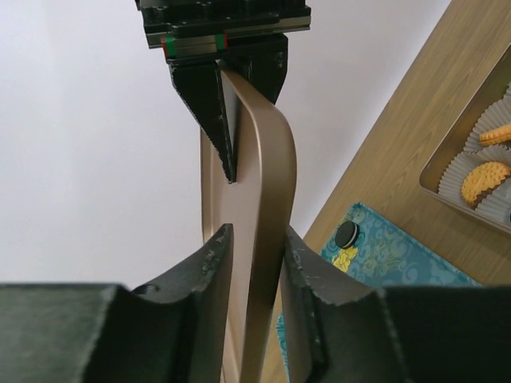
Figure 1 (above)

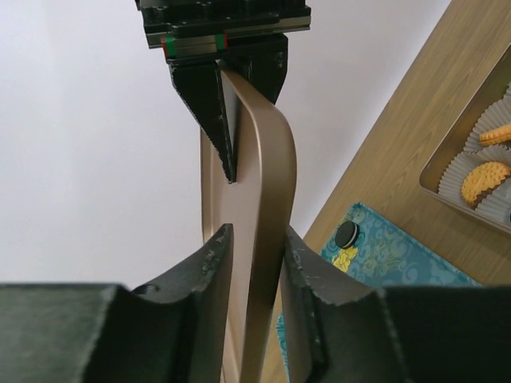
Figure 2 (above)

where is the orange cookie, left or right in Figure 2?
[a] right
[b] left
[a] right
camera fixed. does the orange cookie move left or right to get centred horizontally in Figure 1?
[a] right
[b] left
[b] left
